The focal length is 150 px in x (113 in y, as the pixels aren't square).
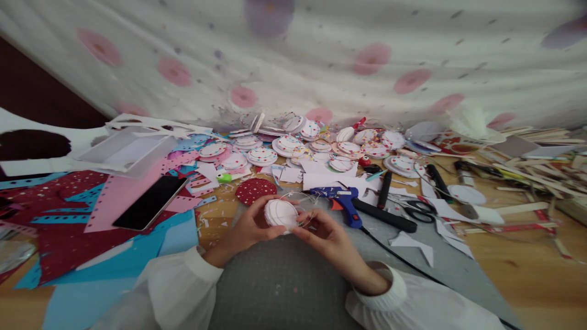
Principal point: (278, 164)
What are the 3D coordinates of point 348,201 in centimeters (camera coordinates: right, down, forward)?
(14.7, 10.3, 30.5)

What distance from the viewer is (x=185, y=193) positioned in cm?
35.5

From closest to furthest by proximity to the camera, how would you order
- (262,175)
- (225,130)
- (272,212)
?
(272,212), (262,175), (225,130)

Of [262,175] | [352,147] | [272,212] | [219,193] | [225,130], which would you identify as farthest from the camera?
[225,130]

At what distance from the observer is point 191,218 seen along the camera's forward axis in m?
0.31

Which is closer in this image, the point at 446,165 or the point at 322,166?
the point at 322,166

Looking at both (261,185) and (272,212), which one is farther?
(261,185)

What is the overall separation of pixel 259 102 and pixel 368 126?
38.7 centimetres

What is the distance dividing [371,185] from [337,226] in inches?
7.93

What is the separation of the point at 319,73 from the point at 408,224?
0.49 m

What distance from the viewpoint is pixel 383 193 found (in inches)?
13.46

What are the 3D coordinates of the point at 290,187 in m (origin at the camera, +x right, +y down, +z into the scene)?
(0.031, 0.076, 0.369)

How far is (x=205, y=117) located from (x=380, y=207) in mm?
596

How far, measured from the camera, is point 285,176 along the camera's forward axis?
38.9 cm

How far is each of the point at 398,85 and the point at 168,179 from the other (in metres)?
0.98

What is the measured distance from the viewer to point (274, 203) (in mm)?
254

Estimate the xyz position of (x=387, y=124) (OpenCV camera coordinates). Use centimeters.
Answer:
(37.5, -18.1, 49.9)

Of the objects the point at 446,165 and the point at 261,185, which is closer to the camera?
the point at 261,185

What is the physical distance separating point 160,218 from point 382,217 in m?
0.47

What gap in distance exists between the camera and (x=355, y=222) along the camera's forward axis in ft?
0.93

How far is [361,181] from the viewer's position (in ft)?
1.22

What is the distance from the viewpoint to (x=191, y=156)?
425 millimetres

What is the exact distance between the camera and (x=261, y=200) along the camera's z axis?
0.27 m
